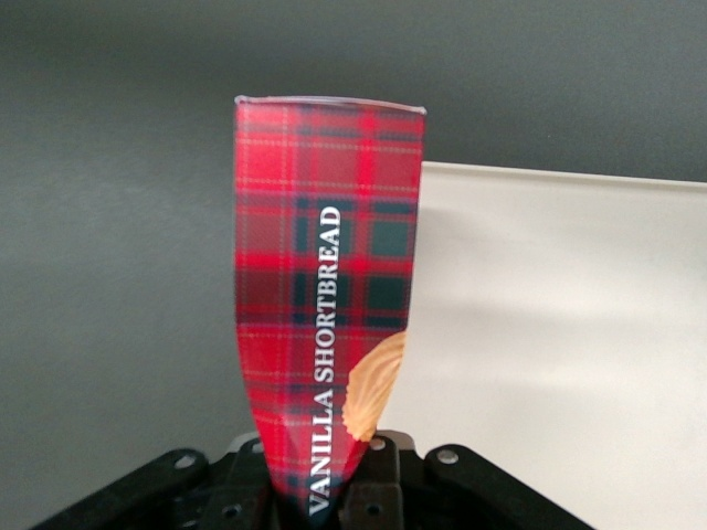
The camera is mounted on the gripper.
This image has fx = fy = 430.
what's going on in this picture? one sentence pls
A black gripper is holding a red tartan vanilla shortbread package in front of a grey surface and an off-white panel.
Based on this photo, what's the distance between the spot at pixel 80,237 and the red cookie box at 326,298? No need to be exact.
0.25 m
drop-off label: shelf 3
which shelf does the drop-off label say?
shelf 3
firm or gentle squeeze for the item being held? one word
Gentle
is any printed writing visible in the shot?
yes, there is
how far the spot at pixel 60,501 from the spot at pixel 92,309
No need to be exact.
0.13 m
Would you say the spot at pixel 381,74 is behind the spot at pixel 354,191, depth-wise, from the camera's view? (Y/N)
Y
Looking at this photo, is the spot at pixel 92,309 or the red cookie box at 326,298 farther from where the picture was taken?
the spot at pixel 92,309
